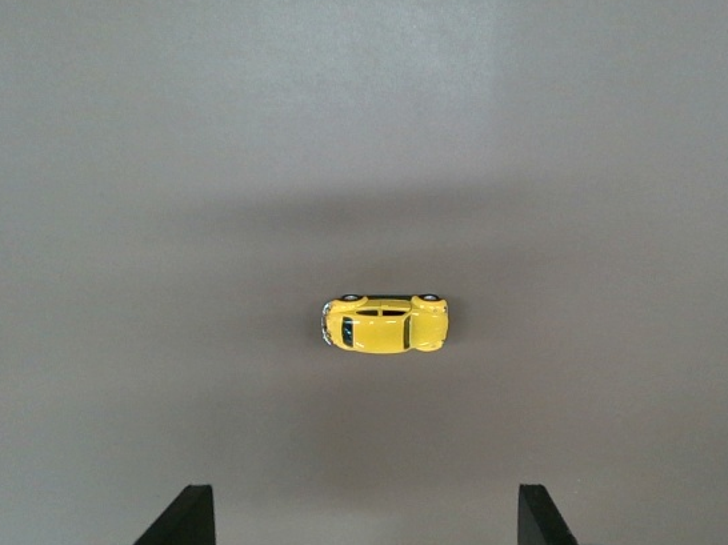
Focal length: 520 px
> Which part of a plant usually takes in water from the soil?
The roots
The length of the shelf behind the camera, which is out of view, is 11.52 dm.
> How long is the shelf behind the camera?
The shelf is 11.52 dm long.
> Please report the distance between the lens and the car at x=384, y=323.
42.2 centimeters
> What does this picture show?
It shows a yellow toy car on a plain grey surface, with the tips of a gripper at the bottom edge.
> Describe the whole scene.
A small yellow toy car lies on a plain grey surface, with soft shadows around it. Two dark gripper fingers show at the bottom edge of the view. Nothing else is on the surface.
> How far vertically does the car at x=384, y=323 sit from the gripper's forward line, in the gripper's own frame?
up: 2.1 centimeters
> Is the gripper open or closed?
It is open.
